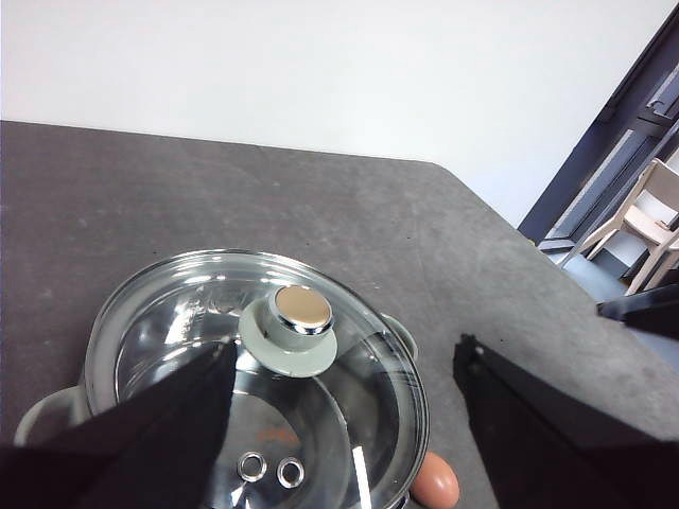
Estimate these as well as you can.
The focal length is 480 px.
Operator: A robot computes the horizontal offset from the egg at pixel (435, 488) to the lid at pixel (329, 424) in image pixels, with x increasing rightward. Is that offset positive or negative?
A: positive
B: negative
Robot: B
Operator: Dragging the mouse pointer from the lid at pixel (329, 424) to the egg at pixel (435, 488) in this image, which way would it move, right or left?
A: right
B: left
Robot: A
